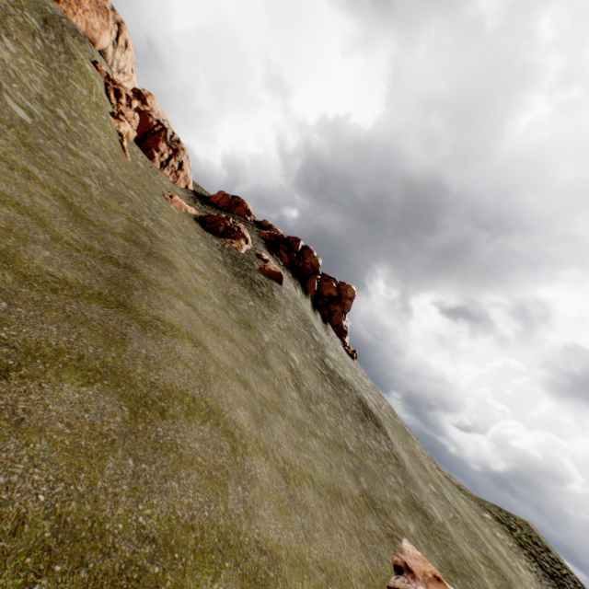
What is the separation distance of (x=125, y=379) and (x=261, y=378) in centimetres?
863

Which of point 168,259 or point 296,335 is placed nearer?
point 168,259

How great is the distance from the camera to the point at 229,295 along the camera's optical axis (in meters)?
20.6

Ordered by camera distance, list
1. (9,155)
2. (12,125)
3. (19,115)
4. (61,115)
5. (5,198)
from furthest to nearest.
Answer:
1. (61,115)
2. (19,115)
3. (12,125)
4. (9,155)
5. (5,198)

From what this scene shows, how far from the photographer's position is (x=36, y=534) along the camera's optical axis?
3.90 m

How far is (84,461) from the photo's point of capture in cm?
494

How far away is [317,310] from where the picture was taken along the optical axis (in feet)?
138

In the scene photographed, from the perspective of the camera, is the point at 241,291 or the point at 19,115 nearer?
the point at 19,115

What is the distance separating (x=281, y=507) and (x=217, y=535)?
3.25 metres

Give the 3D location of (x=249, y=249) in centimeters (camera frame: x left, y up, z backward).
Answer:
(495, 495, -3266)

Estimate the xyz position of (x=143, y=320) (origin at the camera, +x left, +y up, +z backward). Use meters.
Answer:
(4.73, -0.82, -9.20)

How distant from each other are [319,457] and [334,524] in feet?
10.9

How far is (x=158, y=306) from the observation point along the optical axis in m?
10.6

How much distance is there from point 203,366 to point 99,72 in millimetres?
34553

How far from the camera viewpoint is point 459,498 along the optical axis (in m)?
36.2

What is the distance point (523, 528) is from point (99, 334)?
55.4 m

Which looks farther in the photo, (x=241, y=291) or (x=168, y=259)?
(x=241, y=291)

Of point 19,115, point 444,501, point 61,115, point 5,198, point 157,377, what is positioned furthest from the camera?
point 444,501

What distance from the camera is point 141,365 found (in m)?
7.58

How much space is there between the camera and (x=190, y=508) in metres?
5.79

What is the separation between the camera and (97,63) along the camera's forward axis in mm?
28109

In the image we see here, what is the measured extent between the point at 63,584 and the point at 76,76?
31.4 m

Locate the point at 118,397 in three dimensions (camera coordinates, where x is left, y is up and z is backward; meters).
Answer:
(3.80, -2.21, -6.35)
